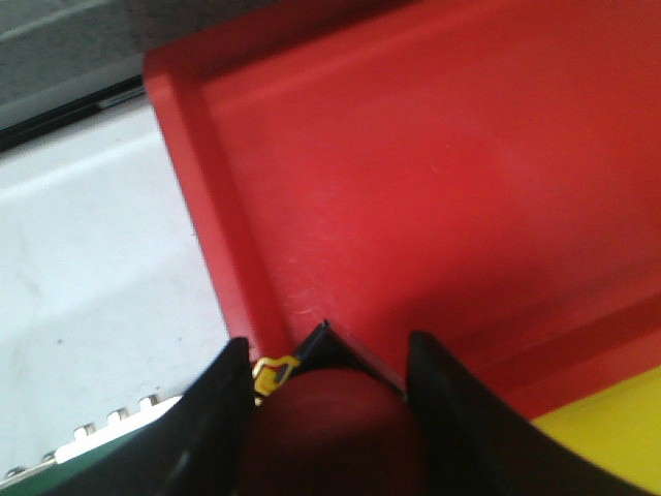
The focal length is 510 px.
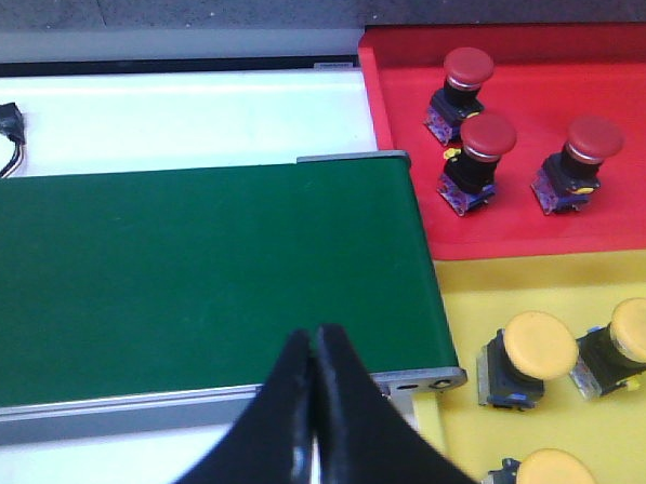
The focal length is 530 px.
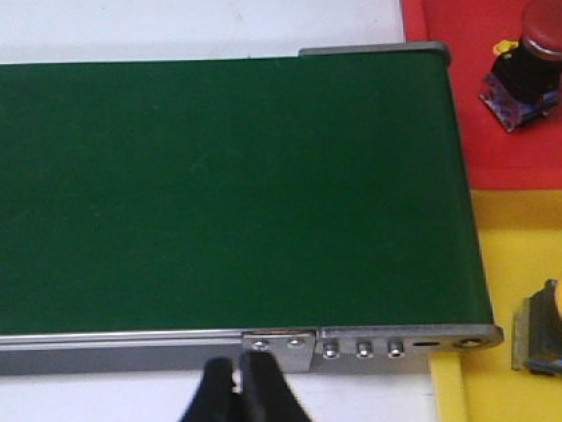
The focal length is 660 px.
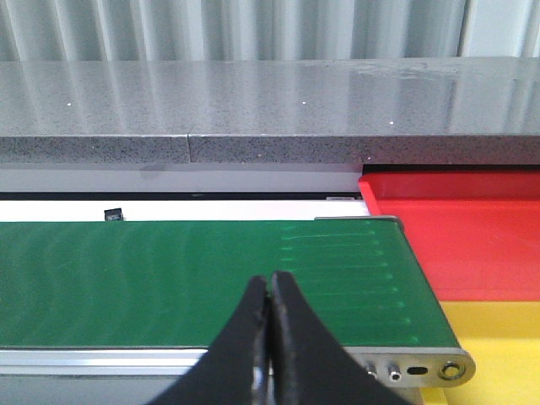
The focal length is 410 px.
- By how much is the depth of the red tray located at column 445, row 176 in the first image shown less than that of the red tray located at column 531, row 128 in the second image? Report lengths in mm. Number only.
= 198
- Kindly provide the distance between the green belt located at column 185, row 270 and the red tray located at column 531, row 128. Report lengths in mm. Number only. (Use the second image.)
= 336
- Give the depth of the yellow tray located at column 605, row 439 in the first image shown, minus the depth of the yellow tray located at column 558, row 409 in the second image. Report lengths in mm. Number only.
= -98
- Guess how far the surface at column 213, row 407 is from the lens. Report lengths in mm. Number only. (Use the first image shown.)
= 83
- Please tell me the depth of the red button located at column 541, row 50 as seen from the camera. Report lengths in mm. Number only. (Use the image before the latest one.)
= 357
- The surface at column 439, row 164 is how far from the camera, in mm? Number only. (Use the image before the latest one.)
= 327
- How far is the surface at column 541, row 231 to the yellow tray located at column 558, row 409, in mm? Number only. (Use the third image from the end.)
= 136
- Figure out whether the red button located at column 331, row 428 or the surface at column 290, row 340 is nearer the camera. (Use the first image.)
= red button located at column 331, row 428
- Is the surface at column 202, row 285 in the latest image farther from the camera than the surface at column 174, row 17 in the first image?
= yep
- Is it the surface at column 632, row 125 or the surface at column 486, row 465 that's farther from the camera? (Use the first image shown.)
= surface at column 632, row 125
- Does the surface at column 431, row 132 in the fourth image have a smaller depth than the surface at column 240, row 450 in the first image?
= nope
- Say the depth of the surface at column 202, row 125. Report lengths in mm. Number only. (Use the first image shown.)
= 286
